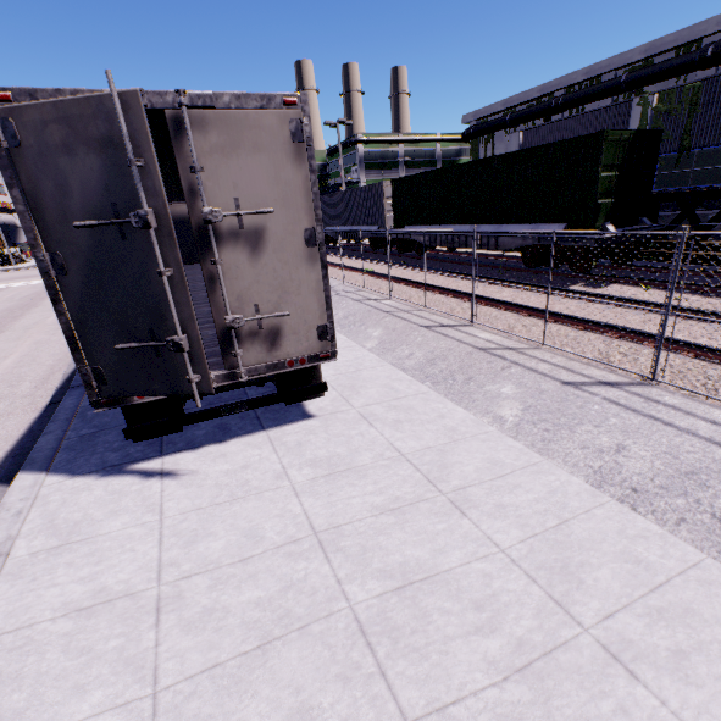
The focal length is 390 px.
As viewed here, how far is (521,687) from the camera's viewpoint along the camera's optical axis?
2.14m

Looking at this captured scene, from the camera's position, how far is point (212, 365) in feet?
15.7

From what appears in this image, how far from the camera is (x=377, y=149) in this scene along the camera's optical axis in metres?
69.4

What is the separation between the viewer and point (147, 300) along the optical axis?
367cm

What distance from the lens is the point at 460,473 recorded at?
3.96 metres

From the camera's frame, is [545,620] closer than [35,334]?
Yes

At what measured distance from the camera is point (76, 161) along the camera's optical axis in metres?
3.30

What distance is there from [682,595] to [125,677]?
365 centimetres

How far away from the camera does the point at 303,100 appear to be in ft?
13.1

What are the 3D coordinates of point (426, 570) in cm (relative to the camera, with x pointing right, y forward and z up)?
(50, 292, -160)

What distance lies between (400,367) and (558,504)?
485 cm

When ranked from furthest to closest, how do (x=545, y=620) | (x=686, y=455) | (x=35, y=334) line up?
(x=35, y=334) > (x=686, y=455) > (x=545, y=620)

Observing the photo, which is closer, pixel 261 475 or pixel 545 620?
pixel 545 620

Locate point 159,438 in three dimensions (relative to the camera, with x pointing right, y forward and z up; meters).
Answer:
(-2.67, 5.22, -1.04)

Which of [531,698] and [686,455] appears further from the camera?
[686,455]

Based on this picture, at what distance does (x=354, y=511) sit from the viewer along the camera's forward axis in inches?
141

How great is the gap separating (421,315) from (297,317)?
255 inches

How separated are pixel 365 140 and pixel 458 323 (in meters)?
67.2

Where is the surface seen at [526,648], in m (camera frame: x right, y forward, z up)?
(1.02, 2.33, -1.77)

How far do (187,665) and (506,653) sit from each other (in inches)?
78.5

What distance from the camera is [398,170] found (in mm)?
71910

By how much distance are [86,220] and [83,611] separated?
10.3 ft

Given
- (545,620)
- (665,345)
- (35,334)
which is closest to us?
(545,620)
